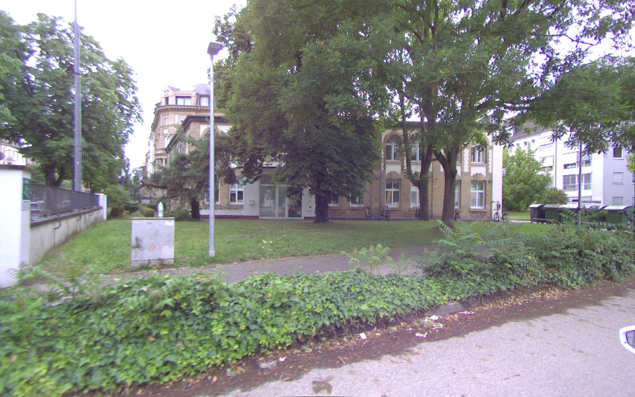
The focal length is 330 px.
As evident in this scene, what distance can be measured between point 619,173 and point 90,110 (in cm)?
5941

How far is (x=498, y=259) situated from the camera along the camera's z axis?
543cm

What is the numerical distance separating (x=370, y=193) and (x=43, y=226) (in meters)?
21.9

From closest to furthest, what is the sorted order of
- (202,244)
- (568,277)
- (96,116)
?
(568,277) < (202,244) < (96,116)

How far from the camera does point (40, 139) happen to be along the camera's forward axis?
2372cm

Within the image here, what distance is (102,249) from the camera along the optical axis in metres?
7.83

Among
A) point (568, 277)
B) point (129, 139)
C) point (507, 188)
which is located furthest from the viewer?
point (507, 188)

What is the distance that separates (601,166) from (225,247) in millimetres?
52349

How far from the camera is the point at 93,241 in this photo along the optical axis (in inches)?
358

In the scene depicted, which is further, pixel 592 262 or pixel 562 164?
pixel 562 164

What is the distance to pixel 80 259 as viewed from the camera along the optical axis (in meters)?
6.77

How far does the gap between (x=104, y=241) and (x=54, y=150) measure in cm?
1743

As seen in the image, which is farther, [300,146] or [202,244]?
[300,146]

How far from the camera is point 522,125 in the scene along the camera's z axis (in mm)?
14970

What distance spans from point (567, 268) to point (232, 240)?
799 centimetres

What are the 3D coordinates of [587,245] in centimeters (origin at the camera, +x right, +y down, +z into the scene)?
(509, 83, 620)

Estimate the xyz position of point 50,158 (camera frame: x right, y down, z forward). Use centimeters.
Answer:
(-1973, -295, 2383)

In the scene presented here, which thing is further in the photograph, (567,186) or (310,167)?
(567,186)

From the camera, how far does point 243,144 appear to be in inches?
724

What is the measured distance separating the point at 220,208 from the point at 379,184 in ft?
41.4

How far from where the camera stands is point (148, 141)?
79.9 m

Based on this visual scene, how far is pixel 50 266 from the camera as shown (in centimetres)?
613

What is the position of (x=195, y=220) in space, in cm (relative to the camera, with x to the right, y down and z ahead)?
(-691, 106, 1804)
